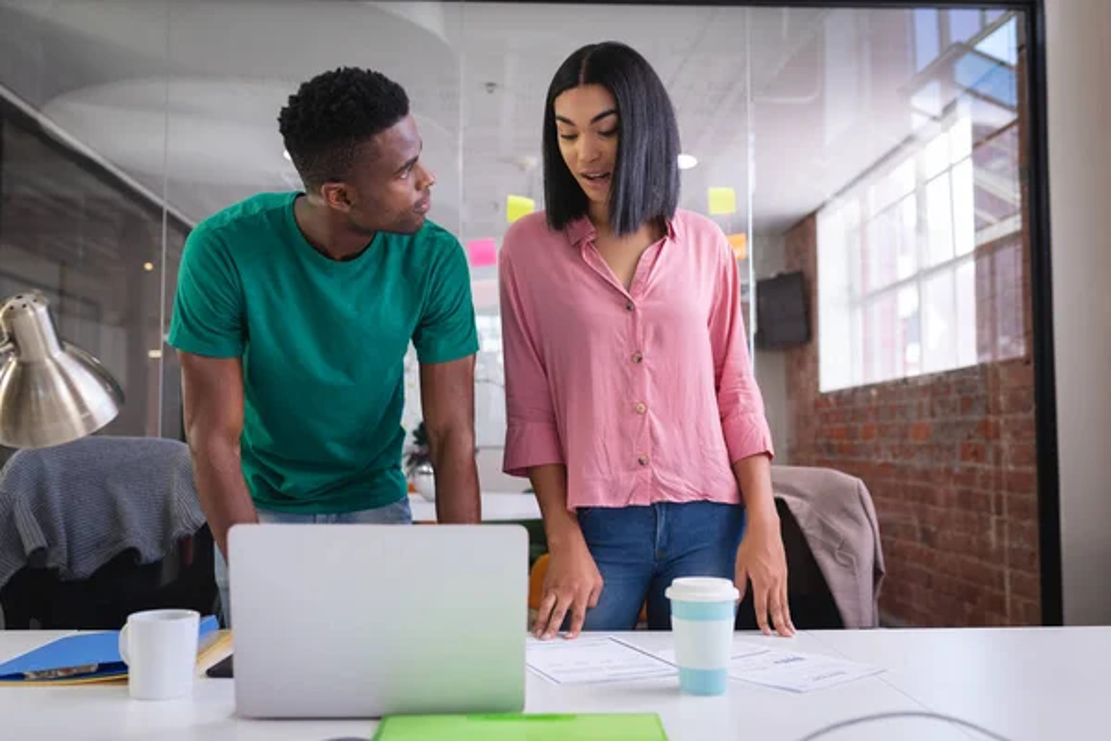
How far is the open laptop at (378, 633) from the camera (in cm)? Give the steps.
Endpoints: (232, 622), (527, 620)
Physical size ≈ 27.5 cm
Size in the image = √((527 − 232)² + (622 − 620)²) = 295 px
Focal length ≈ 1080 px
Depth = focal length × physical size / size in the image = 1080 × 27.5 / 295 = 100.7 cm
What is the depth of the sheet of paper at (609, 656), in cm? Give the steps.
Endpoints: (526, 665), (663, 660)
Physical size ≈ 16.6 cm
Size in the image = √((663 − 526)² + (665 − 660)²) = 137 px
Depth = focal length × physical size / size in the image = 1080 × 16.6 / 137 = 130.9 cm
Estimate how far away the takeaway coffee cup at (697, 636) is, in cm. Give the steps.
Endpoints: (701, 576), (701, 695)
Physical size ≈ 12.7 cm
Size in the image = 695 − 576 = 119 px
Depth = focal length × physical size / size in the image = 1080 × 12.7 / 119 = 115.3 cm
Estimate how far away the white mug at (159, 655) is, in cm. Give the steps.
Endpoints: (161, 609), (161, 700)
Physical size ≈ 9.7 cm
Size in the image = 700 − 609 = 91 px
Depth = focal length × physical size / size in the image = 1080 × 9.7 / 91 = 115.1 cm
